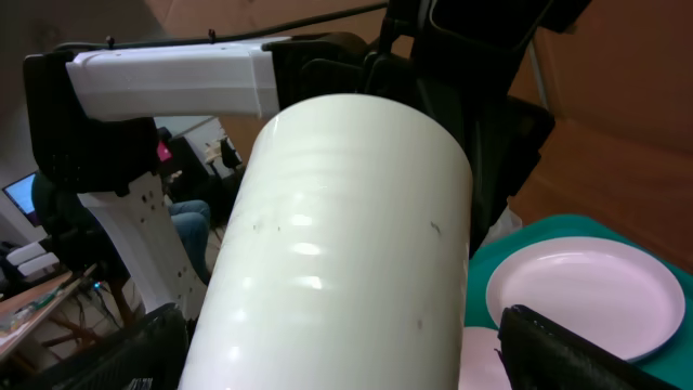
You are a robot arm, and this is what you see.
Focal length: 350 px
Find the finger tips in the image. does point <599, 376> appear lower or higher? lower
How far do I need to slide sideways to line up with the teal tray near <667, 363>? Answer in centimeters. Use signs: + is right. +28.9
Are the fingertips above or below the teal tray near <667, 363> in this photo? above
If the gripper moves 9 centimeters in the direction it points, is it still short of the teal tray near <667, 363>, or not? yep
